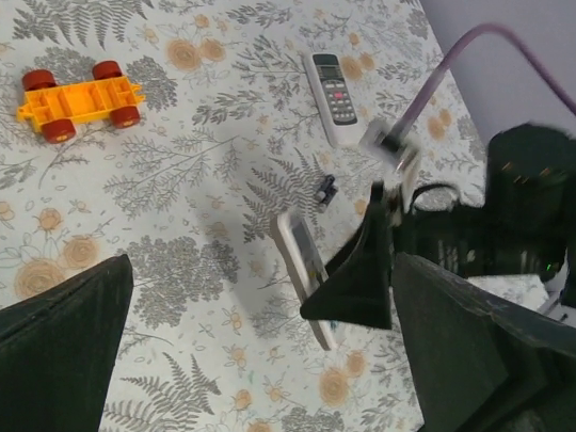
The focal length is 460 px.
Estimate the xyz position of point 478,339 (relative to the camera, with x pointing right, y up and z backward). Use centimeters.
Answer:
(3.8, -2.5, -9.3)

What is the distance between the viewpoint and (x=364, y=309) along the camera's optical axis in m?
0.378

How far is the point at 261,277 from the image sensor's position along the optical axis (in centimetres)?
50.3

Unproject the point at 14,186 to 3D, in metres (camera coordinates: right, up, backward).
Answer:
(-0.238, 0.026, -0.386)

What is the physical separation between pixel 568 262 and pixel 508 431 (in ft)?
0.967

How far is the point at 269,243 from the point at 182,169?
4.99 inches

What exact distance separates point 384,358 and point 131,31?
482mm

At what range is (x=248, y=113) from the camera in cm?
54.5

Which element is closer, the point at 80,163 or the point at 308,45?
the point at 80,163

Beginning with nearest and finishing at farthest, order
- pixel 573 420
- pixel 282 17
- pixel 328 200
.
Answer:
pixel 573 420 < pixel 328 200 < pixel 282 17

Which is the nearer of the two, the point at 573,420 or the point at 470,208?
the point at 573,420

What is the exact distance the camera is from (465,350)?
9.9cm

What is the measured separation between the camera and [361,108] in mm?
659

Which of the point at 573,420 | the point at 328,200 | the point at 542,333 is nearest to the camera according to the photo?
the point at 573,420

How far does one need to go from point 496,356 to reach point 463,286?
0.031 m

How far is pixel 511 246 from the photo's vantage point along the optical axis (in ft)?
1.140

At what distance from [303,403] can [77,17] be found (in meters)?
0.467

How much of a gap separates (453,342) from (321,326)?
0.341m

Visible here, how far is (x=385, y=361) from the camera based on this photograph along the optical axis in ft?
1.881

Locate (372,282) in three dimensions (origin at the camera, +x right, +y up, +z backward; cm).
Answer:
(6.6, -5.2, -36.6)

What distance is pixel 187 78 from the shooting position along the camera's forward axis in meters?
0.509

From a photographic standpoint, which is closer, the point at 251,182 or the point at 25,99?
the point at 25,99

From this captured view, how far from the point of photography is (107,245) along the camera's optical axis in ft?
1.373
